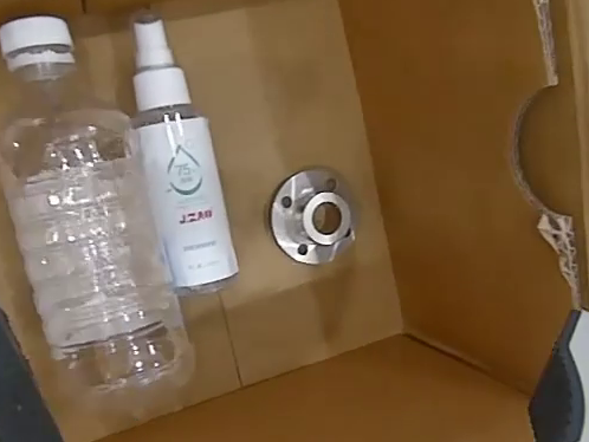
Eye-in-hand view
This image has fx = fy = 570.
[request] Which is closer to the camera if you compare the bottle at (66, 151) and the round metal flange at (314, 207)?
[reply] bottle
